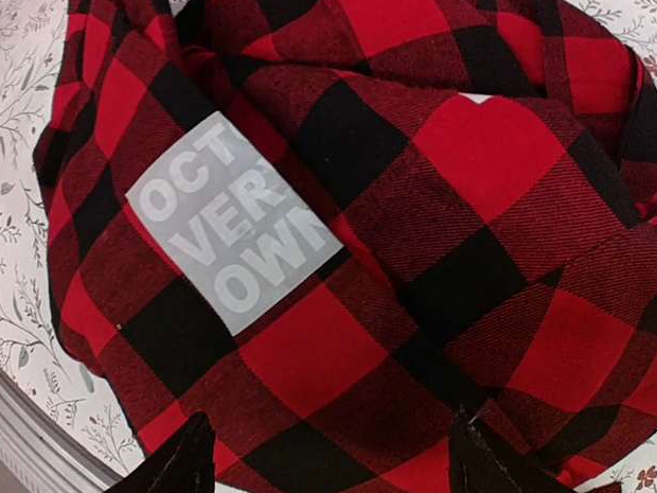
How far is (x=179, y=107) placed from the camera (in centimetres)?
12.5

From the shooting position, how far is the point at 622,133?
12.7cm

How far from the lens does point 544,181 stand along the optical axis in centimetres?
9.4

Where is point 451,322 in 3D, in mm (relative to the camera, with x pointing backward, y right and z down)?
(-111, 40, 25)

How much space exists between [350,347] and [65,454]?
0.307 m

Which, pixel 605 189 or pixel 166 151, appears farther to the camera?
pixel 166 151

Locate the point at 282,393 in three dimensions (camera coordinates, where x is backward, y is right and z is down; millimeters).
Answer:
(-118, -16, 51)

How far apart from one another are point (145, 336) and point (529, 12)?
0.225 meters

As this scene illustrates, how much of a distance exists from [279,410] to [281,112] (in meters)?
0.114

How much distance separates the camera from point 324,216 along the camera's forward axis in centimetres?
13.5

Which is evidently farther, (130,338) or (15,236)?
(15,236)

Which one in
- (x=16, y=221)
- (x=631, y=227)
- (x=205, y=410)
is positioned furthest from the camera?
(x=16, y=221)

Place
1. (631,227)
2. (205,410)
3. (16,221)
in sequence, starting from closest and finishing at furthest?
(631,227)
(205,410)
(16,221)

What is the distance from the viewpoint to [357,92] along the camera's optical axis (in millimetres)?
118

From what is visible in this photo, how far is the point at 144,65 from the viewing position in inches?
5.07

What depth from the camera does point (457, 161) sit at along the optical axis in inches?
4.12

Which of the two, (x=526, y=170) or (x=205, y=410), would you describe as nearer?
(x=526, y=170)

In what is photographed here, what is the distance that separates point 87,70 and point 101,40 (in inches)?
0.93

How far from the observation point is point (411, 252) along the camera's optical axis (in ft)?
0.385

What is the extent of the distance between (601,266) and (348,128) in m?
0.096

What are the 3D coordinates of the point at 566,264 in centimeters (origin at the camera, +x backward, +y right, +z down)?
(-9.3, 7.2, 0.5)

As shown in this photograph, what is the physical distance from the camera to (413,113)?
0.355 feet

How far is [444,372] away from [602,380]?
64 millimetres
